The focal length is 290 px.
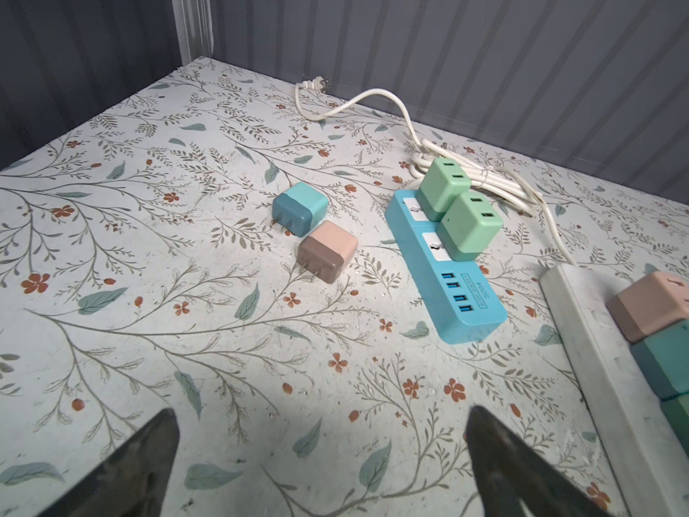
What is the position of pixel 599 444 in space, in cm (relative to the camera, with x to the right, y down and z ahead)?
(19.1, 13.1, 23.5)

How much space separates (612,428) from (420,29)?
527mm

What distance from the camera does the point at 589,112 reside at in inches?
20.15

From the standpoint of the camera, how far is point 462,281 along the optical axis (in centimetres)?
26.4

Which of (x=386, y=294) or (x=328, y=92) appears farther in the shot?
(x=328, y=92)

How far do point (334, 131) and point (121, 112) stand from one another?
0.289 meters

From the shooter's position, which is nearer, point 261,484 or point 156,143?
point 261,484

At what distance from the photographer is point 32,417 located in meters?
0.158

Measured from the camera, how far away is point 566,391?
25.7 cm

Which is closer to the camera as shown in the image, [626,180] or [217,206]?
[217,206]

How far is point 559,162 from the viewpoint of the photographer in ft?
1.885

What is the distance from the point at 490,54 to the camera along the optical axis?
482mm

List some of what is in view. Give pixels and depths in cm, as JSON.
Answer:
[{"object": "loose teal adapter", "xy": [300, 207], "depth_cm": 28.2}, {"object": "pink adapter", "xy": [328, 250], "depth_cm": 25.5}]

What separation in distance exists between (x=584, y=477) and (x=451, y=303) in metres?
0.138

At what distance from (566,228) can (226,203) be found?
43.6 cm

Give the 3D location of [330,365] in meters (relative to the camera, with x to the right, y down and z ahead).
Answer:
(-0.011, 0.076, 0.221)

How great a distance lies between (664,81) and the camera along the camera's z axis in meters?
0.468

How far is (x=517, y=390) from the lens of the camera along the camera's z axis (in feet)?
0.807
